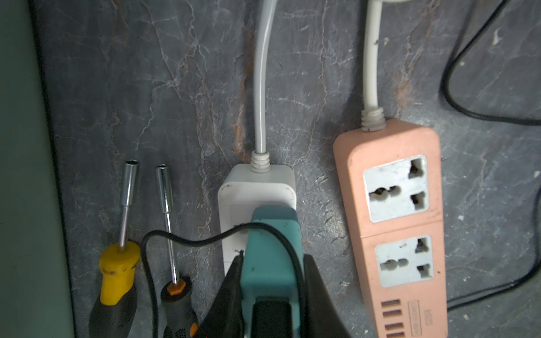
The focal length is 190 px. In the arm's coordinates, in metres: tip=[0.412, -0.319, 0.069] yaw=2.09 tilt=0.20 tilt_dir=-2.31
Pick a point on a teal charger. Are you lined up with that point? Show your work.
Teal charger: at (267, 276)
Where the gripper would land: (277, 210)
Error right in the picture ~ -0.001 m
Error up in the picture ~ 0.012 m (measured parallel to the ground, though from here the point appears below the landing spot)
Picture right, in the arm's axes = (cos(yaw), sin(yaw)) = (cos(2.09), sin(2.09)) = (-0.496, 0.868)
Picture up, in the arm's axes = (-sin(yaw), cos(yaw)) = (-0.868, -0.496)
Move = error right * picture right + error up * picture up = -0.001 * (-0.496, 0.868) + 0.012 * (-0.868, -0.496) = (-0.010, -0.007) m
Target = tip + move = (0.412, -0.319) + (-0.010, -0.007) = (0.402, -0.326) m
Distance to move = sqrt((-0.010)**2 + (-0.007)**2) = 0.012 m
Lined up (within 0.02 m)? 0.012 < 0.02, so yes
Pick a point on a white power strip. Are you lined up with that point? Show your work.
White power strip: at (248, 189)
Where the gripper would land: (277, 210)
Error right in the picture ~ -0.017 m
Error up in the picture ~ 0.028 m
Picture right, in the arm's axes = (cos(yaw), sin(yaw)) = (cos(2.09), sin(2.09)) = (-0.496, 0.868)
Picture up, in the arm's axes = (-sin(yaw), cos(yaw)) = (-0.868, -0.496)
Move = error right * picture right + error up * picture up = -0.017 * (-0.496, 0.868) + 0.028 * (-0.868, -0.496) = (-0.016, -0.029) m
Target = tip + move = (0.412, -0.319) + (-0.016, -0.029) = (0.396, -0.348) m
Distance to move = sqrt((-0.016)**2 + (-0.029)**2) = 0.033 m
Lined up (within 0.02 m)? 0.033 >= 0.02, so no
